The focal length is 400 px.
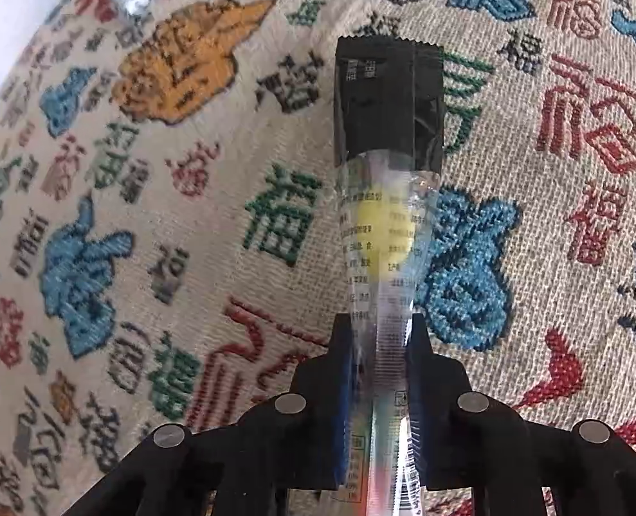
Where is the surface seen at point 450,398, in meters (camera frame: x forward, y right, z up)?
(0.081, 0.028, -0.032)

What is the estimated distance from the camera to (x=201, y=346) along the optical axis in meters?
0.151

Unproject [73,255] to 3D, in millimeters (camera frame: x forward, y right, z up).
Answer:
(181, -129, -1)

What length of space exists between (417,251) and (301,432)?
0.060 meters

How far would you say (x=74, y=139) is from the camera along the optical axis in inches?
7.95

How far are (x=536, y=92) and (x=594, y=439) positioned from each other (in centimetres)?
14.0

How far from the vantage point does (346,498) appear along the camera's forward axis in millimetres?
92

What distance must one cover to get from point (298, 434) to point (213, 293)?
0.089 meters

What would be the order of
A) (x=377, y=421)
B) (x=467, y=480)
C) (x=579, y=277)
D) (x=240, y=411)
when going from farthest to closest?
(x=240, y=411) → (x=579, y=277) → (x=377, y=421) → (x=467, y=480)

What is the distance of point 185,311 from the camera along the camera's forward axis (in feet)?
0.511

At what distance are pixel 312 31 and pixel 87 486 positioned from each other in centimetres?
25.5

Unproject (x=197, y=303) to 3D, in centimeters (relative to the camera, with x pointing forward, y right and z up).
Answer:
(15.5, -4.9, -1.9)

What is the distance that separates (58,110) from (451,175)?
249mm

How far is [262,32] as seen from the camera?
7.10 inches

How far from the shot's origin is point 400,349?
0.344ft

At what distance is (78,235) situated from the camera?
18.3 cm

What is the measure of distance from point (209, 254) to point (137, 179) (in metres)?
0.061

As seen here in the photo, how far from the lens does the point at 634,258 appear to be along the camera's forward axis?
0.115m

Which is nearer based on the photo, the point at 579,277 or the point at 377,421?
the point at 377,421

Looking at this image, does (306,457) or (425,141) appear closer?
(306,457)

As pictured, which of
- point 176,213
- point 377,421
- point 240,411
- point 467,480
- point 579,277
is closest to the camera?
point 467,480

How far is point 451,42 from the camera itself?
153mm

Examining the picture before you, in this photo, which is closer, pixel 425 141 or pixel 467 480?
pixel 467 480
